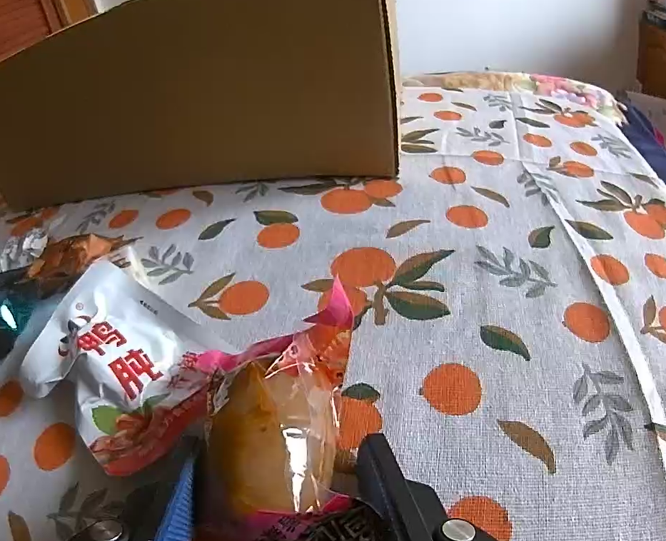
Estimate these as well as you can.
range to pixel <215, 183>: 257 millimeters.
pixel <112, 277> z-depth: 165 millimeters.
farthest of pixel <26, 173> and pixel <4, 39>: Pixel <4, 39>.
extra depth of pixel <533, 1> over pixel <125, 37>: 1322 millimeters.
